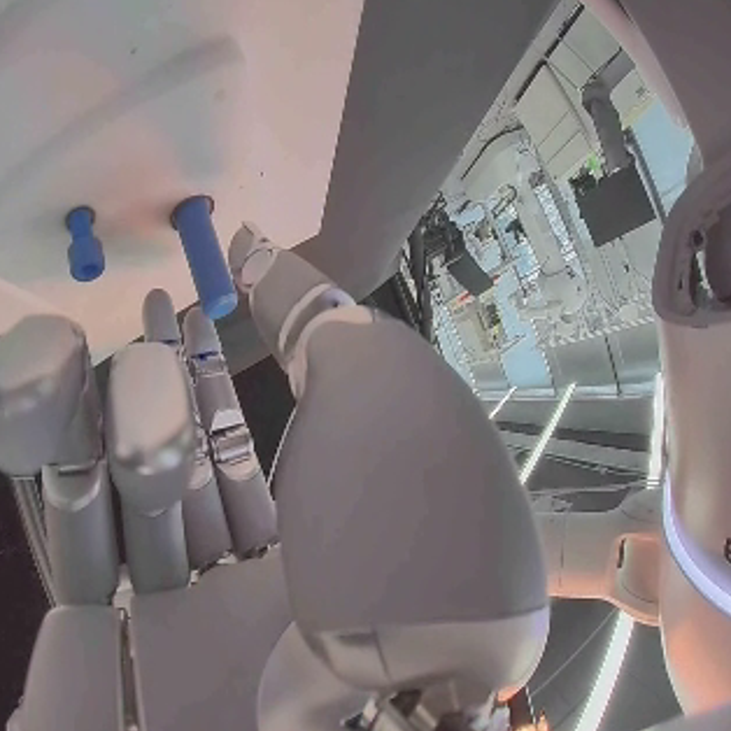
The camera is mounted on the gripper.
> Tell me the distance from the viewpoint to the small blue pegs at pixel [203, 257]. No need to be exact. Reply in plain English.
The small blue pegs at pixel [203, 257] appears at a camera distance of 113 mm.
> Tell me the distance from the viewpoint to the surface at [147, 222]. No need to be exact. Reply in plain English.
The surface at [147, 222] appears at a camera distance of 109 mm.
> Tell me the distance from the viewpoint to the surface at [420, 94]. No need to be exact. Reply in plain English.
The surface at [420, 94] appears at a camera distance of 159 mm.
> Tell me the distance from the viewpoint to the surface at [215, 266]. No need to be exact. Reply in plain English.
The surface at [215, 266] appears at a camera distance of 114 mm.
> Tell me the distance from the viewpoint to the surface at [219, 192]. No need to be exact. Reply in plain English.
The surface at [219, 192] appears at a camera distance of 128 mm.
